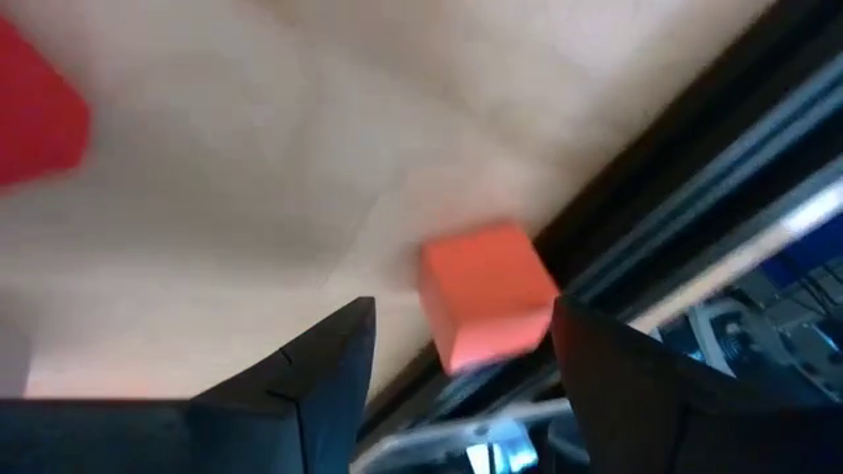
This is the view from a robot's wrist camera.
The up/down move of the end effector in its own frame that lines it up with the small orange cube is 0.1 cm up.
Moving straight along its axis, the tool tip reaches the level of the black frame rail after 1.1 cm.
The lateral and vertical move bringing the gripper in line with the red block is 6.2 cm to the left and 5.2 cm up.
